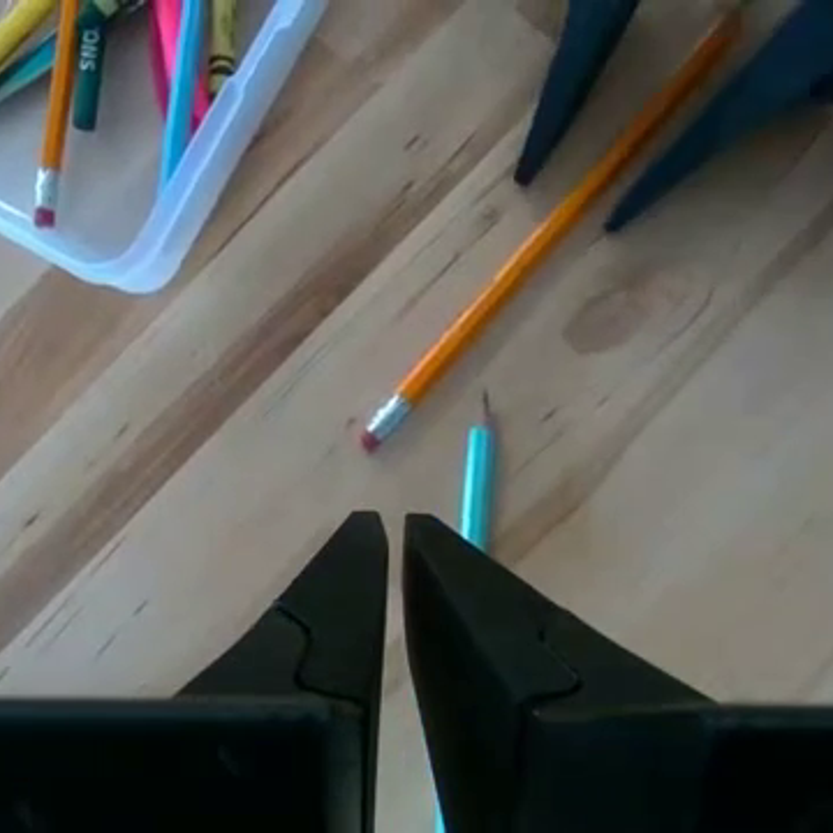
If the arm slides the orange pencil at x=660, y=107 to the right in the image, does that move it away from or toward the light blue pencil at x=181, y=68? away from
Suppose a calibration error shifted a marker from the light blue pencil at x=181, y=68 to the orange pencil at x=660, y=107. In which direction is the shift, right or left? right
